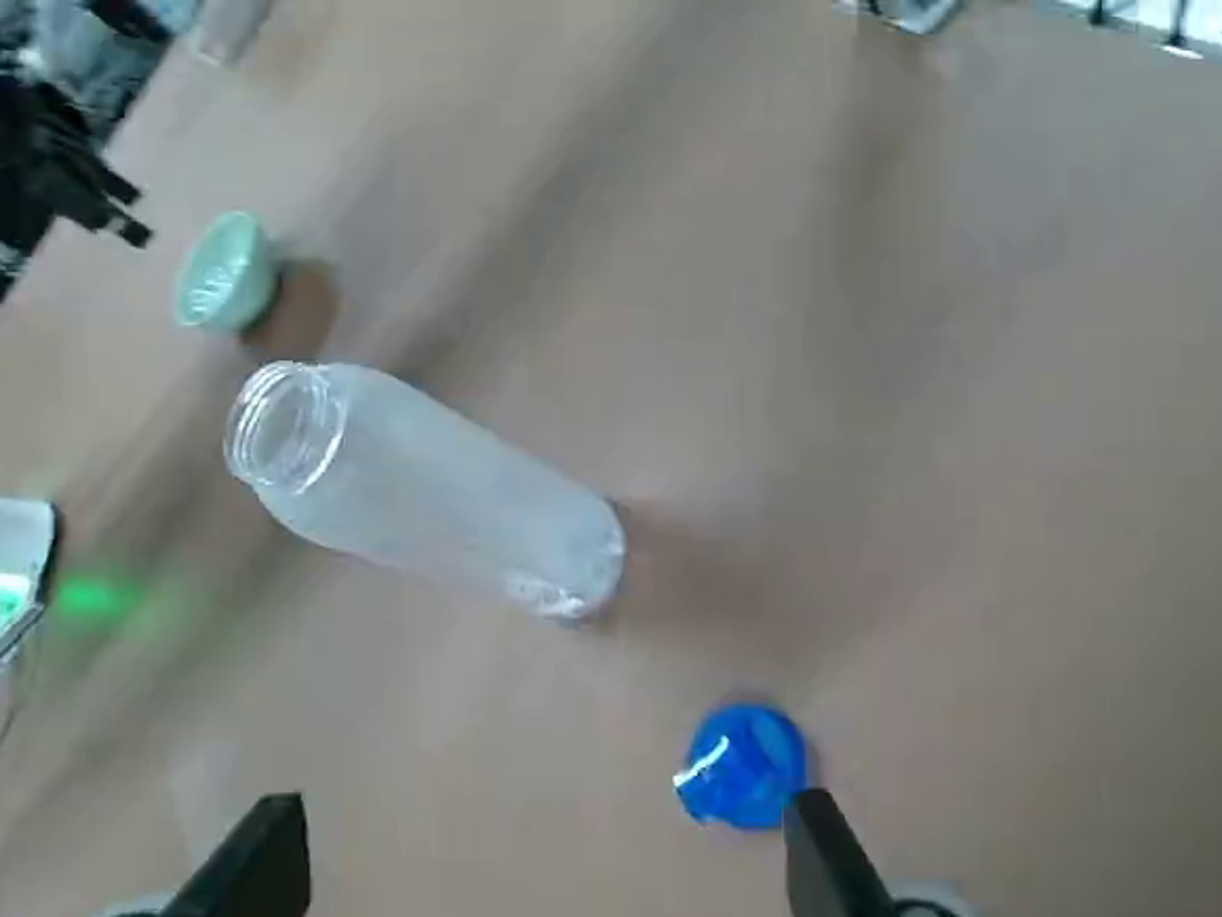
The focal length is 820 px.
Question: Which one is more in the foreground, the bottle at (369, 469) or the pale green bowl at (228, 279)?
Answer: The bottle.

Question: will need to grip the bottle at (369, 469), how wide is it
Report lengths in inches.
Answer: 3.2 inches.

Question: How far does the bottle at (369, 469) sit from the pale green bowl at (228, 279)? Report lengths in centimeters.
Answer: 63.8 centimeters.

